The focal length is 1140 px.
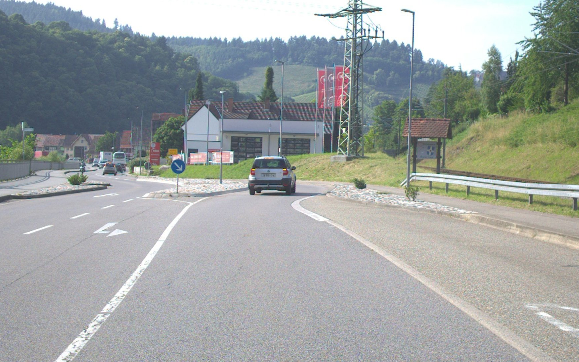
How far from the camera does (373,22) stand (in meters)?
77.4

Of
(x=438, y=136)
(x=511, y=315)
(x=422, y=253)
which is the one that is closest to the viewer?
(x=511, y=315)

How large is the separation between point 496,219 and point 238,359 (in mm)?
18161

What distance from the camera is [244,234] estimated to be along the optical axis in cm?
2133

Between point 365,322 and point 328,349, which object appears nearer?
point 328,349

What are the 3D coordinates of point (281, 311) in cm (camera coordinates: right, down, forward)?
(-8, 126, 1114)

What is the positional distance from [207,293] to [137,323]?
225cm

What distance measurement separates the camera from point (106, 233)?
69.6 ft

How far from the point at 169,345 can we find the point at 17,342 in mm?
1254

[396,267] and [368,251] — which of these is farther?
[368,251]

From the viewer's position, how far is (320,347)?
9.17 m

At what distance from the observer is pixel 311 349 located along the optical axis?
910cm

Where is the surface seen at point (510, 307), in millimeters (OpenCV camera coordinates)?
(2185, 1241, 11245)

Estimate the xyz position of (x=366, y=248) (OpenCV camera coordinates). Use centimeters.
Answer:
(124, 108, 1835)

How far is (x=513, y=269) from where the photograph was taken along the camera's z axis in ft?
49.3

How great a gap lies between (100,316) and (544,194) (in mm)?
25479

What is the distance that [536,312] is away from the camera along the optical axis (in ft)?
35.9

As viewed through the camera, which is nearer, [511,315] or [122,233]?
[511,315]

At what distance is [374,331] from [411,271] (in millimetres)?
4889

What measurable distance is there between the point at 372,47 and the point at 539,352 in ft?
226

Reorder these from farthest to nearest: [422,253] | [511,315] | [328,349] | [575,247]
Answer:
[575,247] > [422,253] > [511,315] > [328,349]

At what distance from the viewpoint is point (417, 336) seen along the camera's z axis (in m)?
9.72

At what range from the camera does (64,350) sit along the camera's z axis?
29.4 ft
